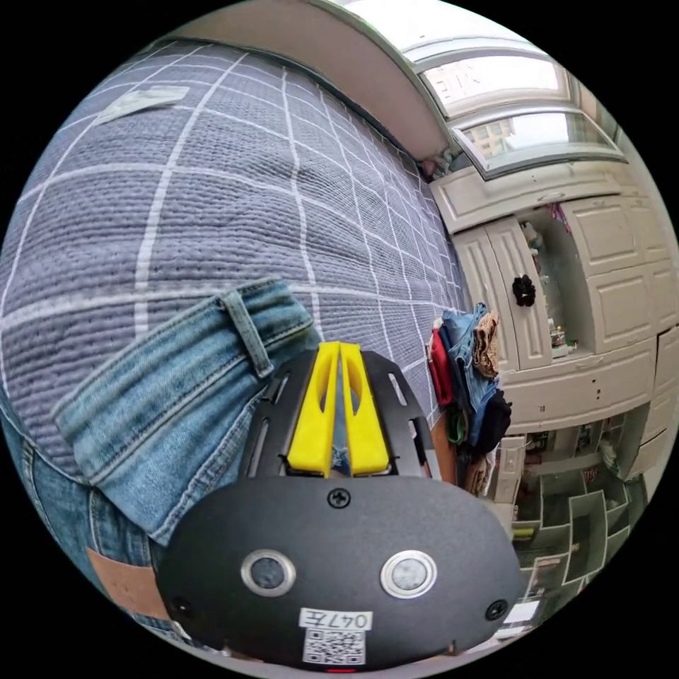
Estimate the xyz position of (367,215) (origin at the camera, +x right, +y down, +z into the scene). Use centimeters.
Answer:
(9.0, -43.3, 58.8)

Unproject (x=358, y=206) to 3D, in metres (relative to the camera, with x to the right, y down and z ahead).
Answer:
(0.059, -0.443, 0.554)

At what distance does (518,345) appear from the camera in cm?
136.0

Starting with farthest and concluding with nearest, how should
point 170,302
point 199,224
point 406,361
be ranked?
point 406,361 > point 199,224 > point 170,302

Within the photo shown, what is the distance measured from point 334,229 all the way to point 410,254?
54.2 cm

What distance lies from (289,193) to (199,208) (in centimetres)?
19.8

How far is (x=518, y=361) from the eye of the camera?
137.0 centimetres

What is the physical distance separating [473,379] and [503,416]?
38.9 cm

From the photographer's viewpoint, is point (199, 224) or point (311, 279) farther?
point (311, 279)

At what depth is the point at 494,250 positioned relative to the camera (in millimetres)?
1349

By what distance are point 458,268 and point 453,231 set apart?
1.176 ft

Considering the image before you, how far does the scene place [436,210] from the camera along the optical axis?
5.129ft

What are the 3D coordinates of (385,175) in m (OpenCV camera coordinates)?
(0.244, -0.913, 0.836)

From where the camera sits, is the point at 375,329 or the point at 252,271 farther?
the point at 375,329

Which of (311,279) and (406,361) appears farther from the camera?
(406,361)

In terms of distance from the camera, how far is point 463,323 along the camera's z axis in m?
0.763

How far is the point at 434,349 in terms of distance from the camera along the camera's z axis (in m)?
0.758

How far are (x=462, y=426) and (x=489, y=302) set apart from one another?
1.251 metres

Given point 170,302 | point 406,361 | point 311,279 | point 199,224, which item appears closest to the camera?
point 170,302

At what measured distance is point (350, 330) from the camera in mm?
411

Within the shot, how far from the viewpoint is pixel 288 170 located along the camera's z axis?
13.08 inches

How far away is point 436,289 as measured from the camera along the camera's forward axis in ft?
3.373

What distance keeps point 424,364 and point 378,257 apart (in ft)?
1.397
